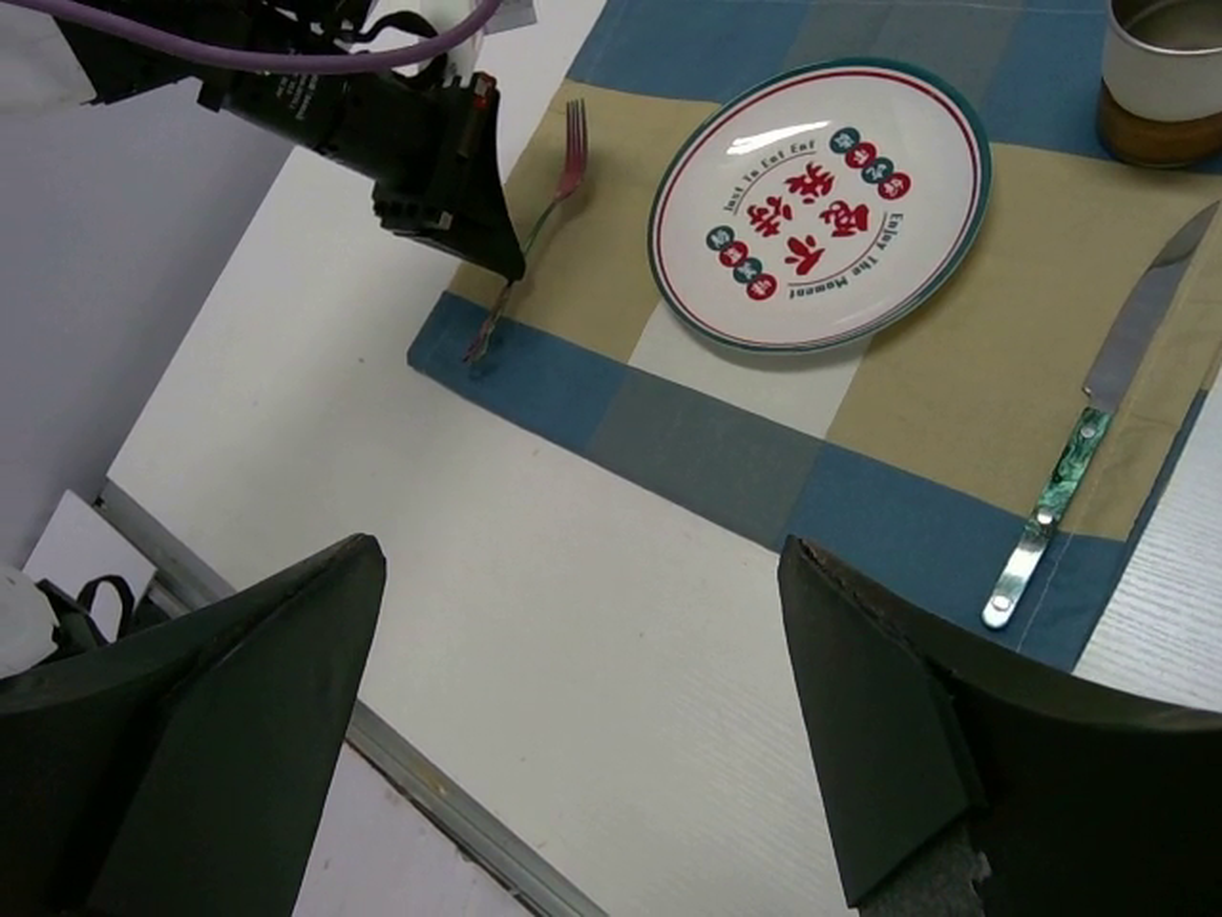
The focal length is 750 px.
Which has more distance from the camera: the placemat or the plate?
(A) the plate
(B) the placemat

A

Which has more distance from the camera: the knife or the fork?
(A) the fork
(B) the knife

A

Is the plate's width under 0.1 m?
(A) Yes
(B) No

B

